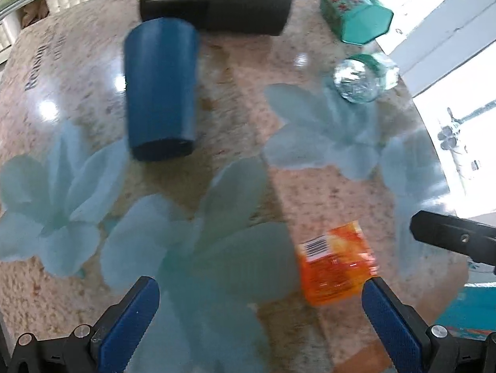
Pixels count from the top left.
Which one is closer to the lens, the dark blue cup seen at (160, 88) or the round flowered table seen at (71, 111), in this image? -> The dark blue cup.
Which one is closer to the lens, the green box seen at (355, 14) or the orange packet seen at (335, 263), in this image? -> The orange packet.
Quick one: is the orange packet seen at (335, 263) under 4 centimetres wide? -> Nope.
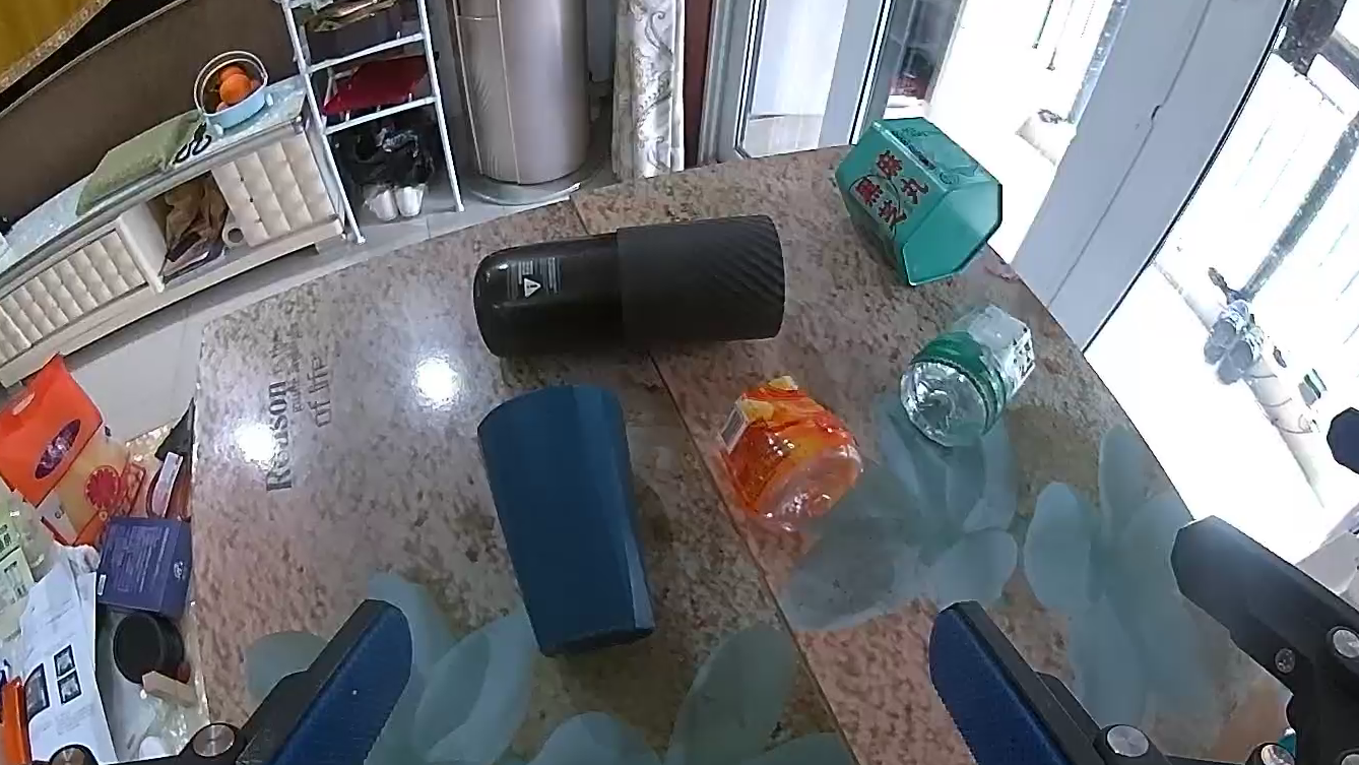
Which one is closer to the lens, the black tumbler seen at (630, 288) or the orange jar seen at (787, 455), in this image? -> The orange jar.
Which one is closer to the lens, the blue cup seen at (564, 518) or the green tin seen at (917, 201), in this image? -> The blue cup.
